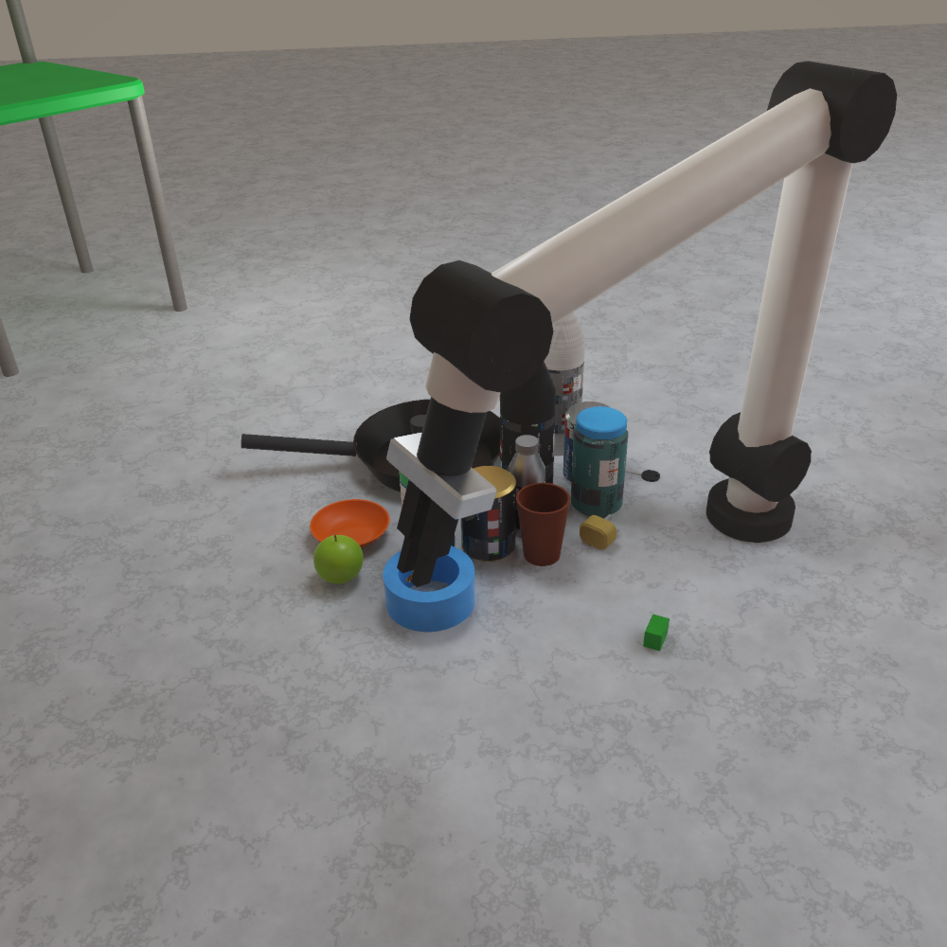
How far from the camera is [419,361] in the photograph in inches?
66.98

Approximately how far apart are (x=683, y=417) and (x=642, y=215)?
2.351 ft

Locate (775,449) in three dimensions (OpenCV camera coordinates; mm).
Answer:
(387, -31, 1148)

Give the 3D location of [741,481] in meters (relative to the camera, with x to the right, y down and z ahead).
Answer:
(0.358, 0.011, 1.198)

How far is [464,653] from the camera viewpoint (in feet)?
3.466

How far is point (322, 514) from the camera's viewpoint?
1.264m

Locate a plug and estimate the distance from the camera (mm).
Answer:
(598,531), 1195 mm

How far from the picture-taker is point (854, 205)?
242.6 centimetres

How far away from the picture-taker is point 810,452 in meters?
1.180

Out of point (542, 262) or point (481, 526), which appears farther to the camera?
point (481, 526)

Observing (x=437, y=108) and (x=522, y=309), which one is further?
(x=437, y=108)

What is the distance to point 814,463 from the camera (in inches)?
54.19

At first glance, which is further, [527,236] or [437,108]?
[437,108]

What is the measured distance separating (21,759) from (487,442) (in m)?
0.783

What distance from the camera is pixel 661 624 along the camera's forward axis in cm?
105.5

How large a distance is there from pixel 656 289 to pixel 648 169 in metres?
0.975

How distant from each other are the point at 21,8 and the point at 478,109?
2015mm

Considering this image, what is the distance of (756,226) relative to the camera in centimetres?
229.7
